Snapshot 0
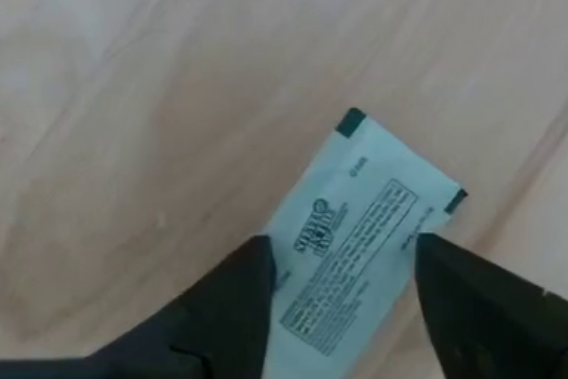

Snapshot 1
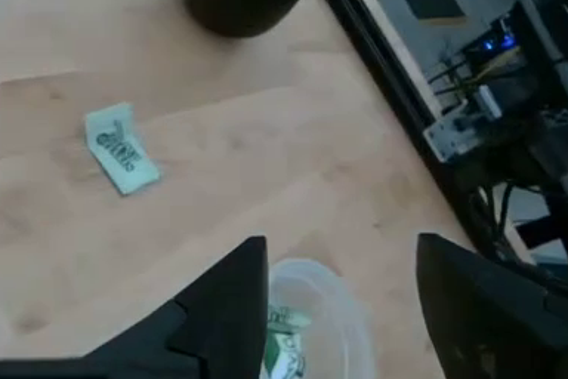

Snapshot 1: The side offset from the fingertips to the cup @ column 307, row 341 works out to 2 mm to the left.
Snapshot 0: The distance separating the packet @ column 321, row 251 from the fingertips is 12 mm.
